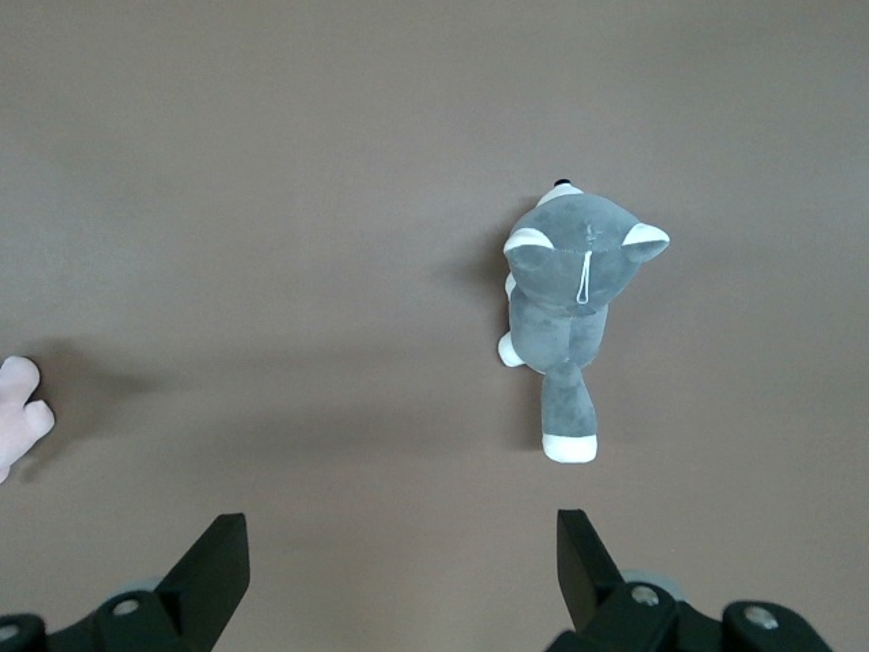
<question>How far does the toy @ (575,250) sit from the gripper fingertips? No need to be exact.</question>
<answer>About 0.33 m.</answer>
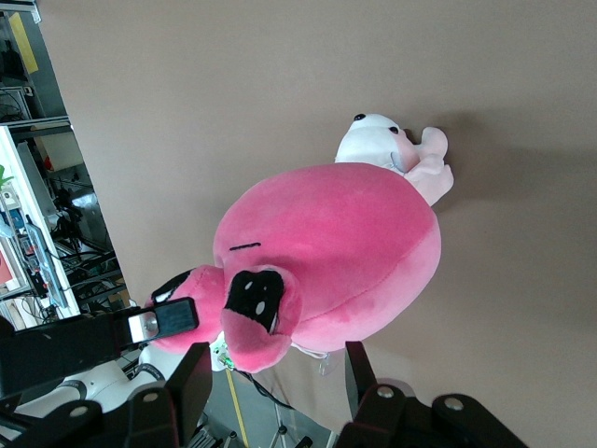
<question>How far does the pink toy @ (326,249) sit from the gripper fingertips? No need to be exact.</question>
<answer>About 0.08 m.</answer>
